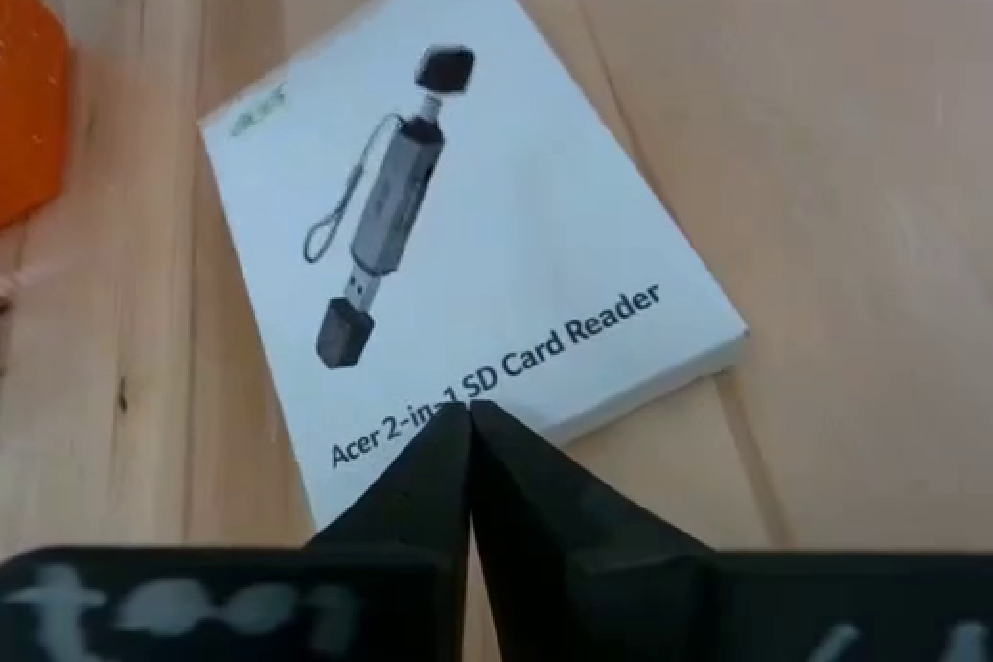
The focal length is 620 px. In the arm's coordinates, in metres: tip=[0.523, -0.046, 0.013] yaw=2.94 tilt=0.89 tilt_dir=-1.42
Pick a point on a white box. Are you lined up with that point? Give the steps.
White box: pixel (553, 309)
Spot straight below the gripper: (494, 447)
Gap right in the picture ≈ 0.016 m
Gap up in the picture ≈ 0.019 m
Picture right, in the arm's axes = (cos(yaw), sin(yaw)) = (cos(2.94), sin(2.94)) = (-0.980, 0.200)
Picture up, in the arm's axes = (-sin(yaw), cos(yaw)) = (-0.200, -0.980)
Move = gap right × picture right + gap up × picture up = 0.016 × (-0.980, 0.200) + 0.019 × (-0.200, -0.980) = (-0.019, -0.015) m
Target = tip + move = (0.523, -0.046) + (-0.019, -0.015) = (0.504, -0.061) m
Distance to move = √((-0.019)² + (-0.015)²) = 0.024 m
Lined up (within 0.02 m)? 0.024 ≥ 0.02, so no
